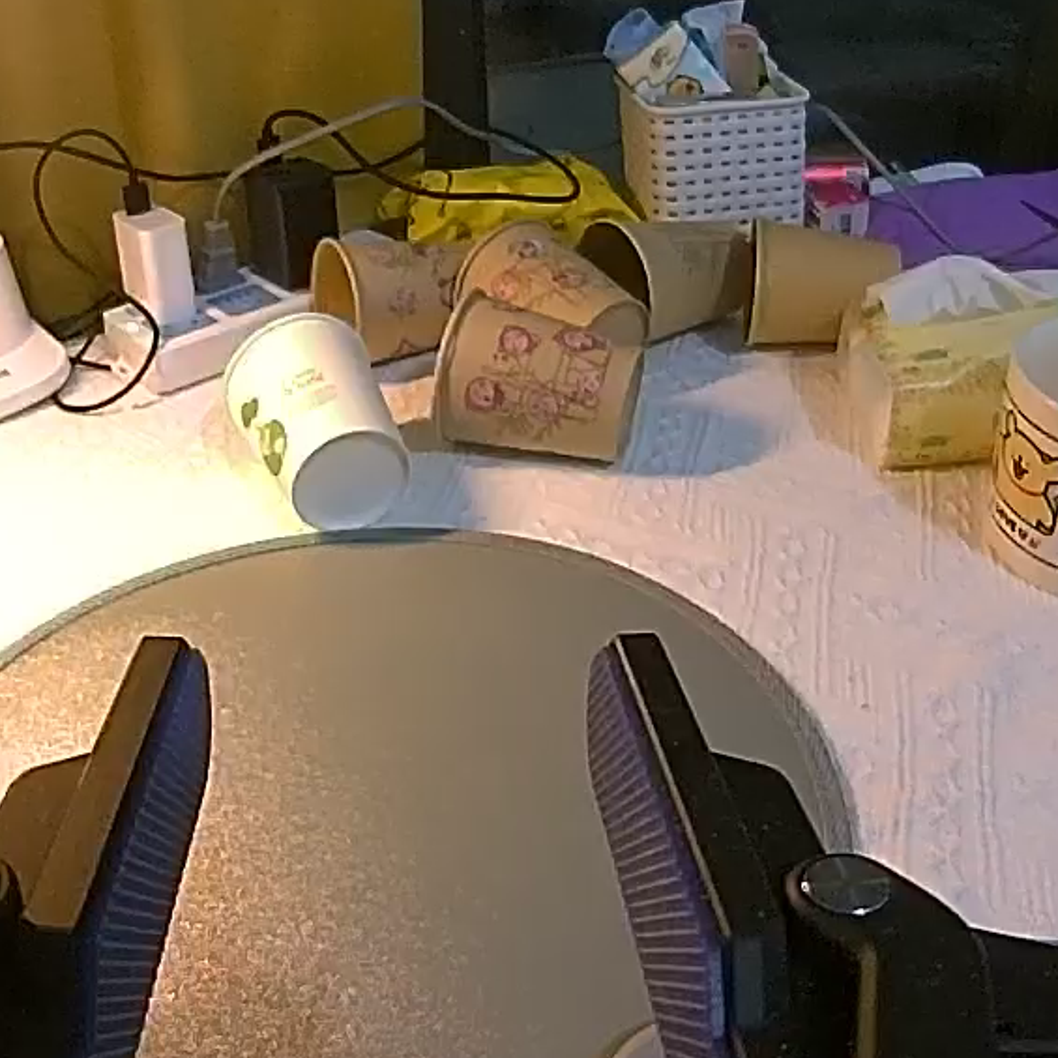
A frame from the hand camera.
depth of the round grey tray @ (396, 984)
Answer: About 28.2 cm
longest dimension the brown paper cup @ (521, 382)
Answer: About 8.8 cm
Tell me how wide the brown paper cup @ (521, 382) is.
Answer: About 6.1 cm
